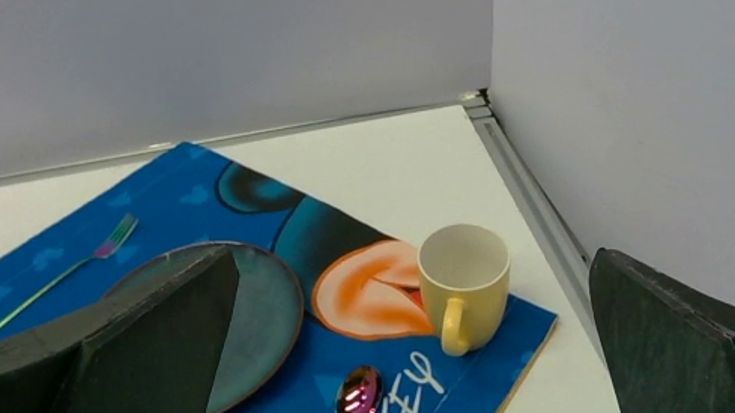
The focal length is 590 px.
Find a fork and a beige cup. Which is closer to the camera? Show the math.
Fork: pixel (120, 233), depth ≈ 69.9 cm
Beige cup: pixel (465, 260), depth ≈ 54.5 cm
Comparison: 54.5 < 69.9
Closer to the camera: beige cup
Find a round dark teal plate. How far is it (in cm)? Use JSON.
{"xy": [268, 308], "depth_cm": 58.4}
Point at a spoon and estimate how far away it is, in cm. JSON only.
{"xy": [361, 391], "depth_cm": 50.4}
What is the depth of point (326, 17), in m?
0.78
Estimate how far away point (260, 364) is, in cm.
53.5
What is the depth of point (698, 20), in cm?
41.3
